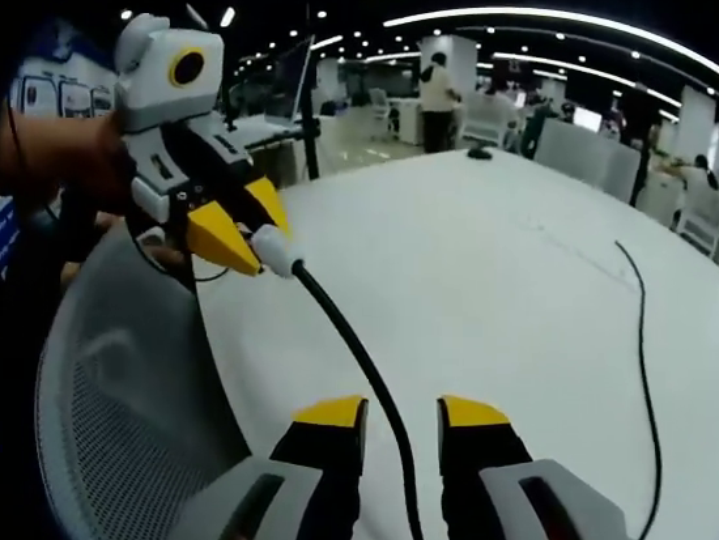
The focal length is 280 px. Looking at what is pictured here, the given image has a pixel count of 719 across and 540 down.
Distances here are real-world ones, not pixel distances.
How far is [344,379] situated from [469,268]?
248mm

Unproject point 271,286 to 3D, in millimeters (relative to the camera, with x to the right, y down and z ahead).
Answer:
(-125, 24, 378)

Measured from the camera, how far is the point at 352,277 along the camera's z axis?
386 mm

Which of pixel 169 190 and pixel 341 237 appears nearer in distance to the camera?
pixel 169 190

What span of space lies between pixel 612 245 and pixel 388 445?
0.621 m

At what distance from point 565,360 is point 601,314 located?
0.129 meters

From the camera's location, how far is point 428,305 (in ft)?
1.100

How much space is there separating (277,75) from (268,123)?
0.552ft

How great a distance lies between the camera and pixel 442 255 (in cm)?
41.8

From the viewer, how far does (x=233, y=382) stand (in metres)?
0.257

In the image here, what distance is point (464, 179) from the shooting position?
705 mm

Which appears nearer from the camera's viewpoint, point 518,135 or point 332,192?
point 332,192

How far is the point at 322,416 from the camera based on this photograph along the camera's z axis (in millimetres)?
87

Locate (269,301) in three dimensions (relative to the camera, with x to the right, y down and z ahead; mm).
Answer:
(-120, 42, 356)

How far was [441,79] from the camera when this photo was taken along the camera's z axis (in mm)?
2756

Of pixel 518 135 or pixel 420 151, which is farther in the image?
pixel 420 151

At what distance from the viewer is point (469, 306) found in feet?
1.075
